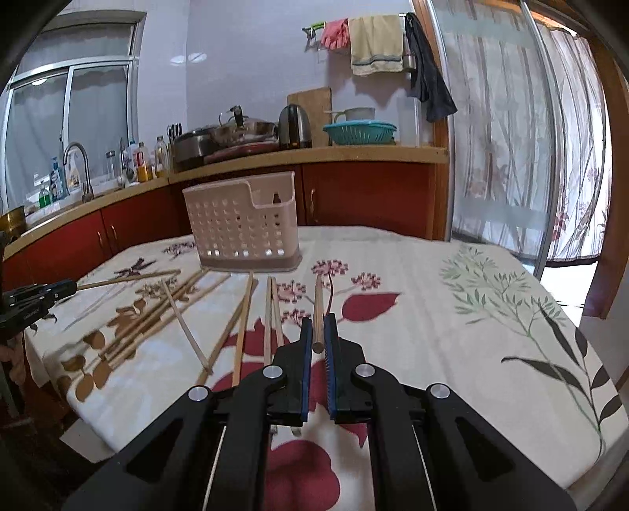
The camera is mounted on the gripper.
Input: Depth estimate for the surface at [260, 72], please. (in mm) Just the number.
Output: 1067
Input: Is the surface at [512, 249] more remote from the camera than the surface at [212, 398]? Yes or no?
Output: Yes.
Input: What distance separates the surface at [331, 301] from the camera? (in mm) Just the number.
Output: 292
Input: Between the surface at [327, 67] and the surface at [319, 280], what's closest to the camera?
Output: surface at [319, 280]
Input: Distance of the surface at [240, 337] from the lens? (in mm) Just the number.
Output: 230
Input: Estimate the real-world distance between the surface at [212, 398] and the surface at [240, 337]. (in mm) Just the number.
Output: 178
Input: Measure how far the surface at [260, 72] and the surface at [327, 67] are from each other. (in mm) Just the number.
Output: 432
